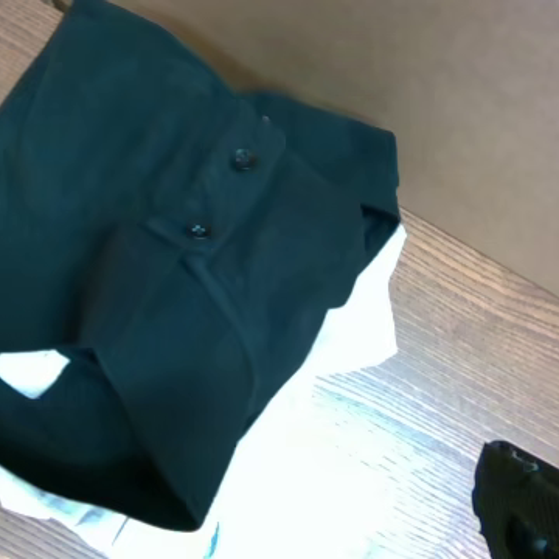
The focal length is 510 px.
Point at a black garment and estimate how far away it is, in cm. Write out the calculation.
Position in the image: (165, 216)
Endpoints: (0, 464), (242, 96)
Span in the image = √((242 − 0)² + (464 − 96)²) = 440 px
Actual span ≈ 20.4 cm
Depth = focal length × actual span ÷ span in the image = 510 × 20.4 ÷ 440 = 23.6 cm
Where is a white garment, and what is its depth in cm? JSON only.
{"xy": [354, 342], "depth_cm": 33.0}
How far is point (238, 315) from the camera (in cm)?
23.2
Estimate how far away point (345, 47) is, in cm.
30.2
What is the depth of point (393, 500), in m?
0.37
